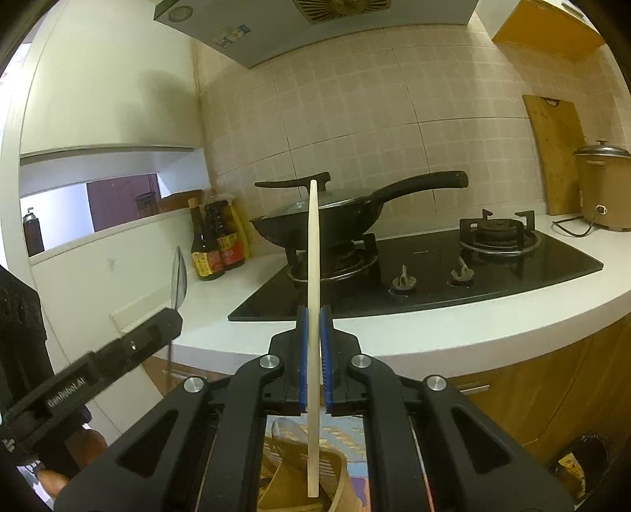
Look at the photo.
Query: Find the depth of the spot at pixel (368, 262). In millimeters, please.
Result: 535 millimeters, roughly.
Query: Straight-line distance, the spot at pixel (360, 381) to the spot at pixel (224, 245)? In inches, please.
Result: Estimated: 31.3 inches.
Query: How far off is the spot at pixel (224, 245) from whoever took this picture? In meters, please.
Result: 0.794 meters or so.
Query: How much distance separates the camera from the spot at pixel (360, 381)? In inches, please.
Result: 2.8 inches, roughly.
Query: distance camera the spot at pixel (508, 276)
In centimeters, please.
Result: 31.0 centimeters or so.
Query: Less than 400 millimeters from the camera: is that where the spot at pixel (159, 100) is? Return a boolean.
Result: False
